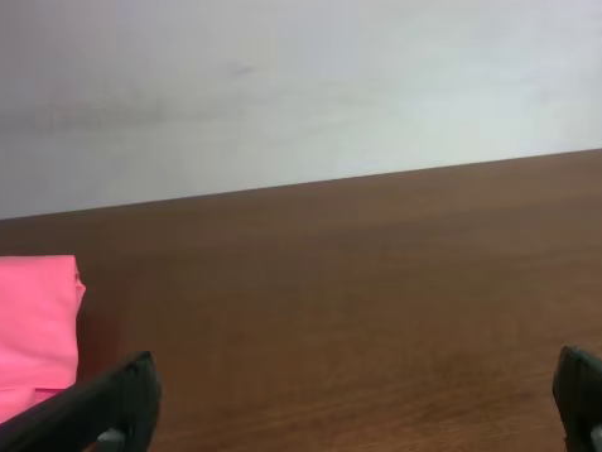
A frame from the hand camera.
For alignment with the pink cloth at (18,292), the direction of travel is left.
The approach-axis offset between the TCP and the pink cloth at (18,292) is 0.19 metres.
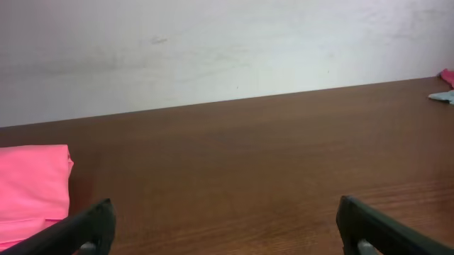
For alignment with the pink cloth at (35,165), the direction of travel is left.
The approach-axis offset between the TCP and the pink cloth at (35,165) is 0.19 metres.
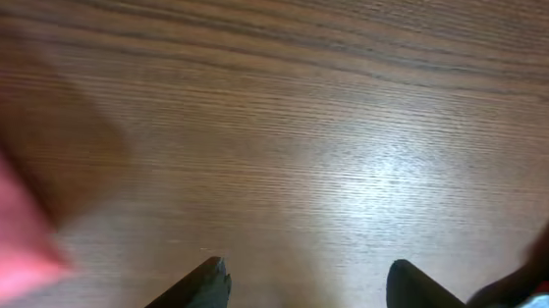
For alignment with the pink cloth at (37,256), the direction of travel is left.
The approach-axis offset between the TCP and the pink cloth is 0.10 metres.
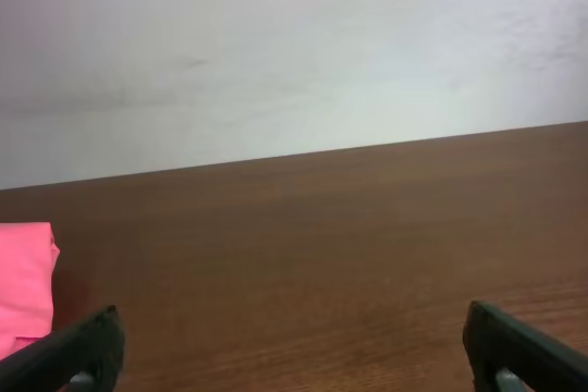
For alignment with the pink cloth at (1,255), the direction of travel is left.
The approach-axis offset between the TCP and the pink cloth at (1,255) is 0.19 metres.
